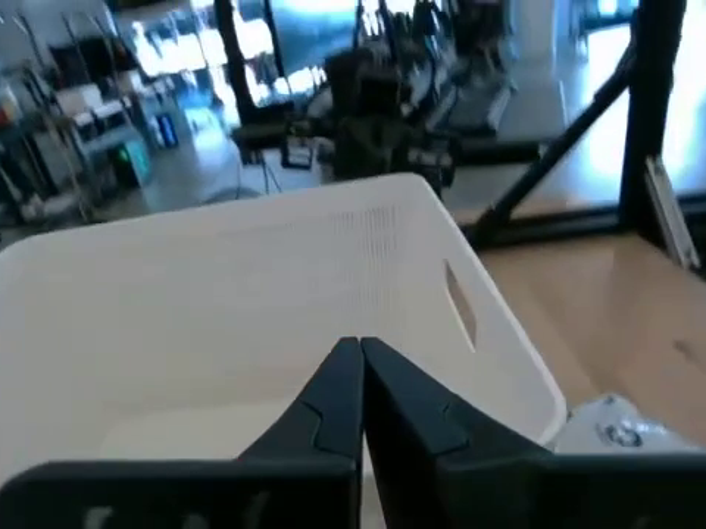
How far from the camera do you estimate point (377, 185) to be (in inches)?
16.53

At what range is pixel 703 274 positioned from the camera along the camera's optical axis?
630 mm

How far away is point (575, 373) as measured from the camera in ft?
1.639

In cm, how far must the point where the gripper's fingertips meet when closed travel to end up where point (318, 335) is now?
36.3

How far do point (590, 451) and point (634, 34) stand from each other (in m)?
0.544

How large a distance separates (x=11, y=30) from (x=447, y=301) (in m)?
5.316

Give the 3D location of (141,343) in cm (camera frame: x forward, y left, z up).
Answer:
(45.4, 21.0, -7.8)

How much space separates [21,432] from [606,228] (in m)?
0.799

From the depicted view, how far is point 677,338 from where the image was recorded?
1.728 feet

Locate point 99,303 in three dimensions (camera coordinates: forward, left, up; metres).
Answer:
(0.433, 0.242, -0.037)

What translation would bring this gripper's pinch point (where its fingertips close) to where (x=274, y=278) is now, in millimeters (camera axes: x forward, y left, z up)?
(332, 75, 7)

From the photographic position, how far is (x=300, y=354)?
477mm

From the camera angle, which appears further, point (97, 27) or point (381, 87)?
point (97, 27)

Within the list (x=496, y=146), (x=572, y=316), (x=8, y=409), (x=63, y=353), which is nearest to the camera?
(x=8, y=409)

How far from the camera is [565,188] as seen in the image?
901 mm

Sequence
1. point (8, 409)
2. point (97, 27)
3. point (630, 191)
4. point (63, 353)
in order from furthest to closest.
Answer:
point (97, 27) > point (630, 191) > point (63, 353) > point (8, 409)

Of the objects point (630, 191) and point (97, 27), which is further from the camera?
point (97, 27)

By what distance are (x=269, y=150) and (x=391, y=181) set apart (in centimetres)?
73.5

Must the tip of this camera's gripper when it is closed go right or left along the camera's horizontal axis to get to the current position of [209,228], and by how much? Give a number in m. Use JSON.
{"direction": "left", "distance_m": 0.130}

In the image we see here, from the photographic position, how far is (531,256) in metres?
0.736

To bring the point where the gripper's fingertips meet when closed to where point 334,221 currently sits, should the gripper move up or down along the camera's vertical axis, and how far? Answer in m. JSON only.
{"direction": "up", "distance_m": 0.059}

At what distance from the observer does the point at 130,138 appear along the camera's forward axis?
437.6 centimetres

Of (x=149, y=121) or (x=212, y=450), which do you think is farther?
(x=149, y=121)

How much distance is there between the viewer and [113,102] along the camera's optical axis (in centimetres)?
439.3

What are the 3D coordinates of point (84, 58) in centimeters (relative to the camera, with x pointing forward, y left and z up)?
(442.0, 262.4, 202.2)

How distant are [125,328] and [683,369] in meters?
0.543
